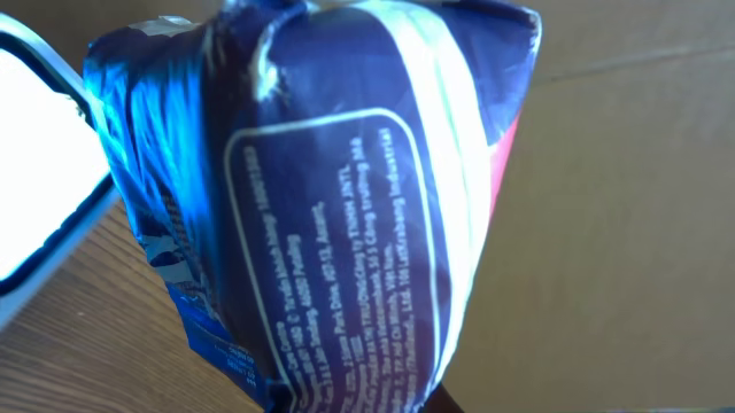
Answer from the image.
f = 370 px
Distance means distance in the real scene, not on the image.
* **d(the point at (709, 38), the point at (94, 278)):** 0.47 meters
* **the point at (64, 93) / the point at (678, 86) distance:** 0.40 meters
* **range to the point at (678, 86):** 0.29 meters
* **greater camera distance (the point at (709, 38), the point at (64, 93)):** The point at (709, 38)
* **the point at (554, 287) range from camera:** 0.43 meters
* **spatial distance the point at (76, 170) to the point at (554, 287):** 0.45 meters
